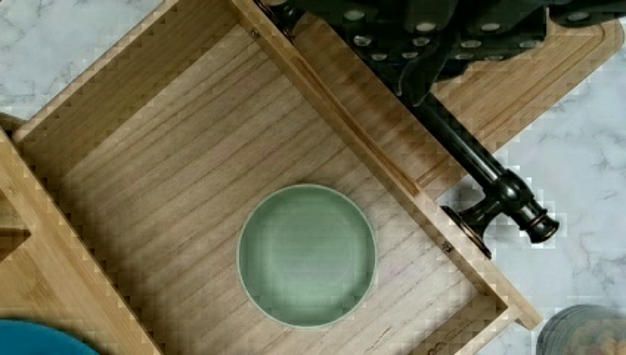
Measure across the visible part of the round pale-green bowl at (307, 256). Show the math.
Actual span ≈ 11.2 cm
Edge pixels: (307, 185), (307, 327)
Span in the image = 327 - 185 = 142 px
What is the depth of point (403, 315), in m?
0.40
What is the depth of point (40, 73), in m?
0.49
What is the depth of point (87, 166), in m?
0.44
